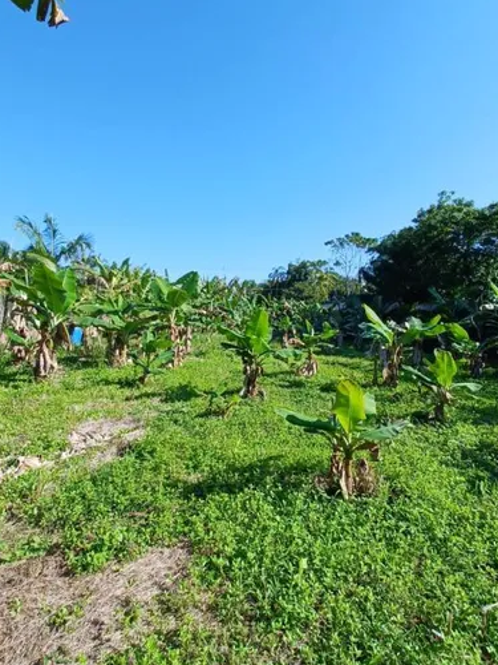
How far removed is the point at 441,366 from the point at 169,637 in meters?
4.68

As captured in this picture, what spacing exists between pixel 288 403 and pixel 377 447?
2.97 meters

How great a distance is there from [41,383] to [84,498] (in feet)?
15.0

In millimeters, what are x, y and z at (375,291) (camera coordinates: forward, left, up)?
(20896, -6589, 2150)

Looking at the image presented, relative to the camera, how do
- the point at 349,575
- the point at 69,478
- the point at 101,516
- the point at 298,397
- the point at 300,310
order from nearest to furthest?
the point at 349,575
the point at 101,516
the point at 69,478
the point at 298,397
the point at 300,310

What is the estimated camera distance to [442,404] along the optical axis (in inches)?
222

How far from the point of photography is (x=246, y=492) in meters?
3.57

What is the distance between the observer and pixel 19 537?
2950mm

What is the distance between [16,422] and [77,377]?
255 cm

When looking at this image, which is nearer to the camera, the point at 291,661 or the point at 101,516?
the point at 291,661

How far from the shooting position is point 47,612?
2267 mm

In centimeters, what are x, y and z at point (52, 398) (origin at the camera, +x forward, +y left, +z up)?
(645, 331, -110)

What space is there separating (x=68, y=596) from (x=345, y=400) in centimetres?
244

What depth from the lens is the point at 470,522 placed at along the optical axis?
10.6 feet

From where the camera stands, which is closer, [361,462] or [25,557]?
[25,557]

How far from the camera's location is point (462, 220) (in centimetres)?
1628

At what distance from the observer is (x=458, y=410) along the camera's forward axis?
20.9 ft

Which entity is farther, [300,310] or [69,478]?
[300,310]

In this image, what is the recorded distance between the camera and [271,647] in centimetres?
209

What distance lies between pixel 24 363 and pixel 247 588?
7969 millimetres

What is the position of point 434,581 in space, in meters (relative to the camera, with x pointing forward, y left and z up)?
(2.54, -1.16, -1.55)

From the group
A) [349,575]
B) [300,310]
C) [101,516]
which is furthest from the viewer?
[300,310]

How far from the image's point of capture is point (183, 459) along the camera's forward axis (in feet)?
14.1
